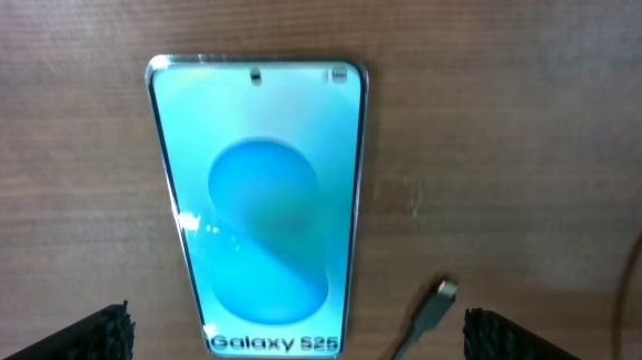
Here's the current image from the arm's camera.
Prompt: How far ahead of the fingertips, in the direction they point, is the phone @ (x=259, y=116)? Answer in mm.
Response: Looks like 49 mm.

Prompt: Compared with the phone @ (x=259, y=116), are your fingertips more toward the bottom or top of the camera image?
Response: The fingertips are closer to the bottom edge than the phone @ (x=259, y=116).

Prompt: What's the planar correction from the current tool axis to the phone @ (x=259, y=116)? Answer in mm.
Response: The gripper should go 15 mm left and 45 mm up.

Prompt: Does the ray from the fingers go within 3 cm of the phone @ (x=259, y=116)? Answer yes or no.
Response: no

